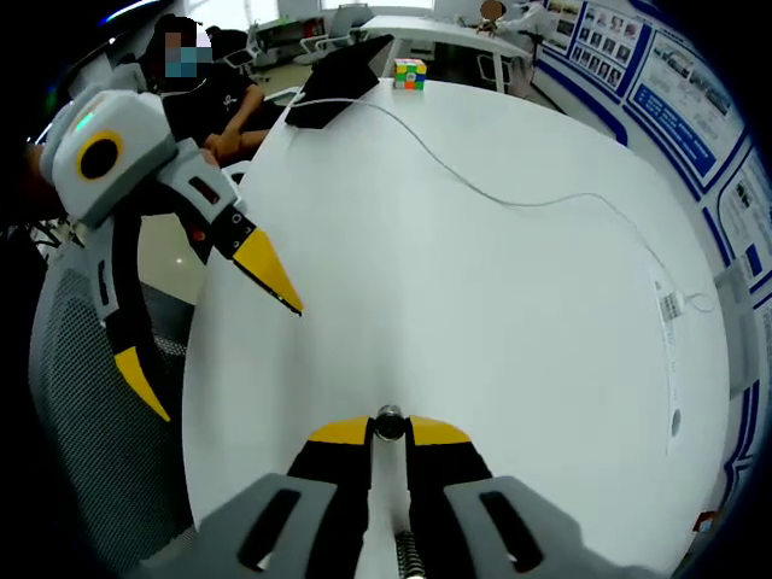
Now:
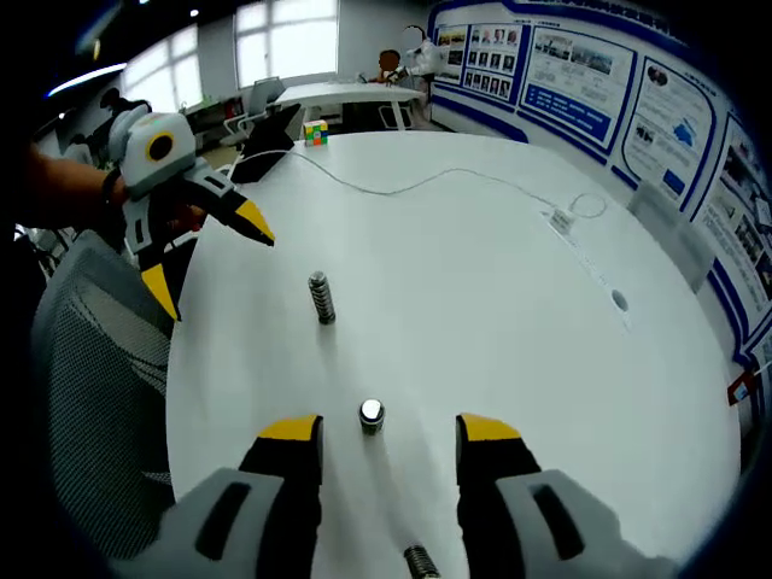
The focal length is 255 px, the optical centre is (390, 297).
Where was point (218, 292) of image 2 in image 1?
[240, 321]
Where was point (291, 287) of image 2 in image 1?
[341, 350]
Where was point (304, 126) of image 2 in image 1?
[394, 62]
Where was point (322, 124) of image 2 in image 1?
[419, 65]
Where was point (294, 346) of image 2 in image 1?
hidden
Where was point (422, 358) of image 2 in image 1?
hidden
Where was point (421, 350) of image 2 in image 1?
hidden
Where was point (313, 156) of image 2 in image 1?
[401, 104]
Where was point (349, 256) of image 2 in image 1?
[433, 314]
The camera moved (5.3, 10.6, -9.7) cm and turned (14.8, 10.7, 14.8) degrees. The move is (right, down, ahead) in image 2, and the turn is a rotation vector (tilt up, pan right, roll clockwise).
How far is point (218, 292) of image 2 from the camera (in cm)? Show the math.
Same point in image 1: (240, 321)
Lens distortion: too large to triangulate
Depth by eye ≈ 24.5 cm
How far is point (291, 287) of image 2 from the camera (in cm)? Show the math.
Same point in image 1: (341, 350)
Lens distortion: small
Without the rotation = (341, 350) rotated by (-14.8, -10.7, -14.8) degrees = (309, 449)
Disparity in y = 449 - 287 = 162 px
Pixels from centre = 449 - 297 = 152 px
Depth = (focal length · move down - pixels from centre · move ahead) / disparity = (255 · 10.6 - 152 · (-9.7)) / 162 = (2703 - (-1474.4)) / 162 = 4177.4 / 162 = 25.8 cm
